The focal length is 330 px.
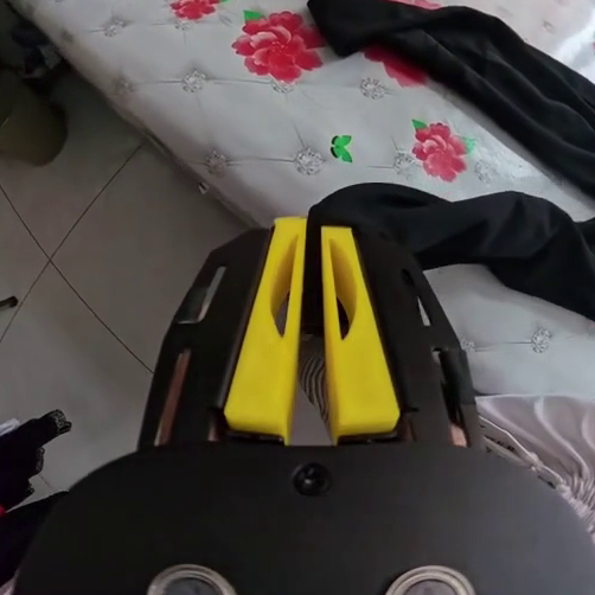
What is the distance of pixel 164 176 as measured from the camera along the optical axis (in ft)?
4.023

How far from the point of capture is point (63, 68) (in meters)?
1.129

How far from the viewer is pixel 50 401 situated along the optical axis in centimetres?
124.5

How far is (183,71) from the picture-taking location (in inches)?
14.83

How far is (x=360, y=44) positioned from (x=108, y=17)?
1.413 ft

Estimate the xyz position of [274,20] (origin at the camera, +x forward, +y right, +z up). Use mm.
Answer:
(384, -43, 410)

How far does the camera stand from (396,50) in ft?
1.242

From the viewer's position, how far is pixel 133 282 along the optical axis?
124.5cm

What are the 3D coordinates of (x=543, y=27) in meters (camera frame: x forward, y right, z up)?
(0.399, 0.505, 0.515)

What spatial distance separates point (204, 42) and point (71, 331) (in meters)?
1.299

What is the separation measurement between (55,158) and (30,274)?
0.534 meters

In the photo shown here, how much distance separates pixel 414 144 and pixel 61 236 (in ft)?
4.738

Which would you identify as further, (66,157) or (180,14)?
(66,157)

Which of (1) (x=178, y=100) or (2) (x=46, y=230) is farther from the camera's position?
(2) (x=46, y=230)

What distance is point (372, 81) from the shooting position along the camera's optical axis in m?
0.388

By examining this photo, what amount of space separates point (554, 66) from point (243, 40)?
1.764ft

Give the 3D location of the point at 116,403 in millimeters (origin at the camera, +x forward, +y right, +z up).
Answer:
(1261, -739, -467)

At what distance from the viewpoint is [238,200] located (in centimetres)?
41.6

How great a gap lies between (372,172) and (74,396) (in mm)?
1495

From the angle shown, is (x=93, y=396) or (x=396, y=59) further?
(x=93, y=396)

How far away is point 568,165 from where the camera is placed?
1.267ft
